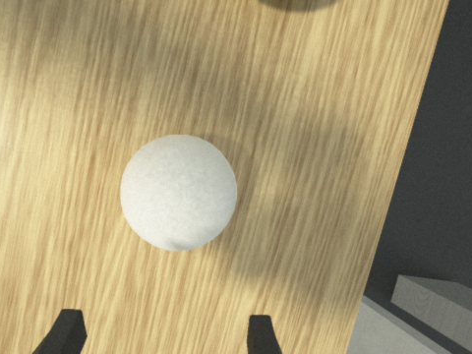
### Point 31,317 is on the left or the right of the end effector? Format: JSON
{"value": "left"}

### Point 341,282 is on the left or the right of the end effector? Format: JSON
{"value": "right"}

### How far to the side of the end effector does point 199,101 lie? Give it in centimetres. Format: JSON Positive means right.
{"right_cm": 0.6}

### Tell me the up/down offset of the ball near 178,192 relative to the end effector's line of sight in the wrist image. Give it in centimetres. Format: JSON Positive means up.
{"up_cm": 1.3}

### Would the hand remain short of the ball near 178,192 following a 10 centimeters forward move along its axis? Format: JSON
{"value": false}

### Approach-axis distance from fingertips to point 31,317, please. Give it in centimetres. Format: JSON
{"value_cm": 7.3}

